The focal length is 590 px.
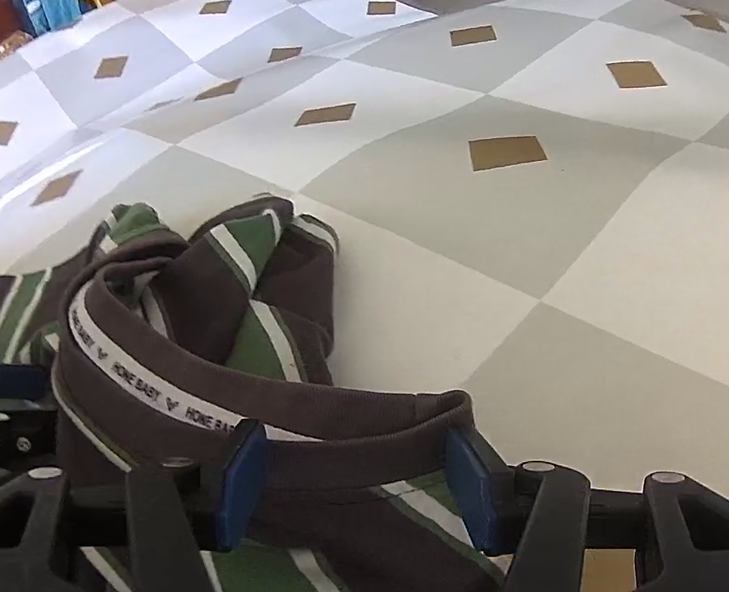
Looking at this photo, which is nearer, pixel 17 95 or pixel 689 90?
pixel 689 90

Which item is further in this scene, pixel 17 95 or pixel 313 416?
pixel 17 95

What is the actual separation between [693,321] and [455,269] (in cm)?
11.3

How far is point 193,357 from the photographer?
18.3 centimetres

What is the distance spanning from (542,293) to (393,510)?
14.3cm

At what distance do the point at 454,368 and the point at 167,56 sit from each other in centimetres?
73.9

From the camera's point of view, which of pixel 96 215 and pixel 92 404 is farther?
pixel 96 215

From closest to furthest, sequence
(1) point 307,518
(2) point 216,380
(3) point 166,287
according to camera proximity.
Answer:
(1) point 307,518 → (2) point 216,380 → (3) point 166,287

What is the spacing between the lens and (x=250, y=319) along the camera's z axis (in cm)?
22.6

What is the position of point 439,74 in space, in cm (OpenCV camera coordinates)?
(6.6, -19.2, 49.4)

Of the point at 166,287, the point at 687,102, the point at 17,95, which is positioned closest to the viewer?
the point at 166,287

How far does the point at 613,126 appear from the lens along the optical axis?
0.370 m

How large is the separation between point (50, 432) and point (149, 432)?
0.065 m

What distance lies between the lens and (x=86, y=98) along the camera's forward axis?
75.3cm

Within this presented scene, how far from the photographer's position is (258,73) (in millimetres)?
585

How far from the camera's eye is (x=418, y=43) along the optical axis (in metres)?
0.551

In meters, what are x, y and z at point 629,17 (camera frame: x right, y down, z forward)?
(0.272, -0.284, 0.523)

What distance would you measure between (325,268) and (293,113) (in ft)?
0.874

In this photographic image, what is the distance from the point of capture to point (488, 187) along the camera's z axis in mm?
319

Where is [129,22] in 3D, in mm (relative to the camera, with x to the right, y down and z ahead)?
(-367, -431, 822)

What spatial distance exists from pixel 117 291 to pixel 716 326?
0.240 metres

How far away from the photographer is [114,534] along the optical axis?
0.083 m

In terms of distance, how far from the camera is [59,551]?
67 mm
